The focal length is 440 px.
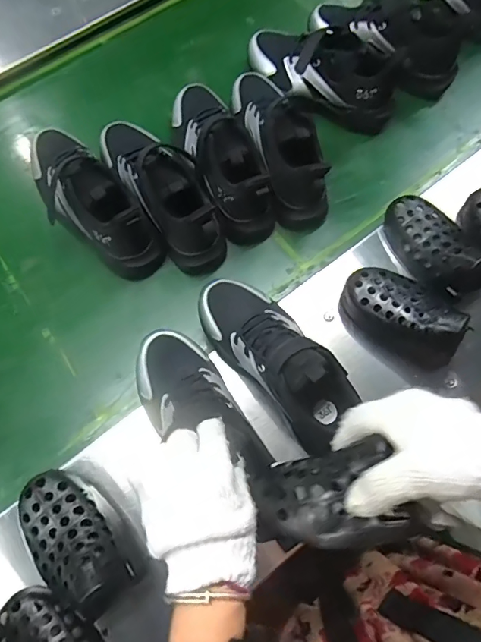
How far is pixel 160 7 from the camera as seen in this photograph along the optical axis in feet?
2.572

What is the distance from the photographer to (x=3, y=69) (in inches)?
28.56

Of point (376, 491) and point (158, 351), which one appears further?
point (158, 351)

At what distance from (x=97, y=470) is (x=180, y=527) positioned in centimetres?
20.5

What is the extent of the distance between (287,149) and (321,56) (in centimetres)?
18.7

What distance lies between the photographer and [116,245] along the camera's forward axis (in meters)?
0.562

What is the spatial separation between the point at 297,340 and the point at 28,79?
64.9 cm

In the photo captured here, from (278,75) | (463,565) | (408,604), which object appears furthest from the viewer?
(278,75)

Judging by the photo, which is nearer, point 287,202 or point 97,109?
point 287,202

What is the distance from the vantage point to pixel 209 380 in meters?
0.473

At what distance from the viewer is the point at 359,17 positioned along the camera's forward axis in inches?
27.42

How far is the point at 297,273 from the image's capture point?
0.620 meters

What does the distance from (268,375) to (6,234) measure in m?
0.441

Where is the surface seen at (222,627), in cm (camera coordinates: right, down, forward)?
(-1.2, 21.5, 31.0)

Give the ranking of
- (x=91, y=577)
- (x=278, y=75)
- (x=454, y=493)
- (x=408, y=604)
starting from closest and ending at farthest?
(x=454, y=493) < (x=91, y=577) < (x=408, y=604) < (x=278, y=75)

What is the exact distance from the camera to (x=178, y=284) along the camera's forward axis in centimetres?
62.4

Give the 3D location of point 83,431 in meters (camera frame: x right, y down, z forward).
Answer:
(-0.199, 0.139, 0.558)

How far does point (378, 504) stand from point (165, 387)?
0.256 metres

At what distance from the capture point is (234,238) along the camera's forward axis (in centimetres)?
62.9

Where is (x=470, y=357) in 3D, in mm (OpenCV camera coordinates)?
(370, 59, 710)

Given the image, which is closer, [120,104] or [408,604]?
[408,604]

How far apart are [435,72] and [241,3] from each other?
1.238 ft

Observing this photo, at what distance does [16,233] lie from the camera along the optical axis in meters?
0.629
